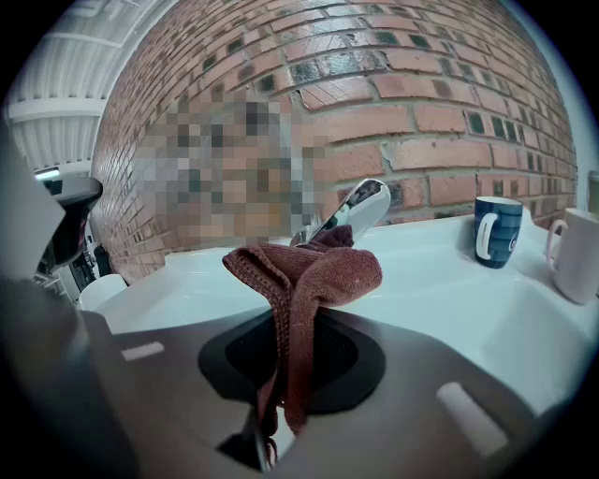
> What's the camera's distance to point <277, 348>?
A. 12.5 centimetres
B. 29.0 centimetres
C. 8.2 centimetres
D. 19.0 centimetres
C
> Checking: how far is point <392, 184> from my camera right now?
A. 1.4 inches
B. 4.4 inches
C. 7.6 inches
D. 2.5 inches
C
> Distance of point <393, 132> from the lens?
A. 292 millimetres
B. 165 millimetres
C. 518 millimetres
B
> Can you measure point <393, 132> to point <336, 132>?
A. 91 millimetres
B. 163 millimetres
A
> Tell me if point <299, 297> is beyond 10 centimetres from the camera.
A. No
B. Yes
A
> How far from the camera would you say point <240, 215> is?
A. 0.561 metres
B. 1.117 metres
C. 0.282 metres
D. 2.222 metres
C
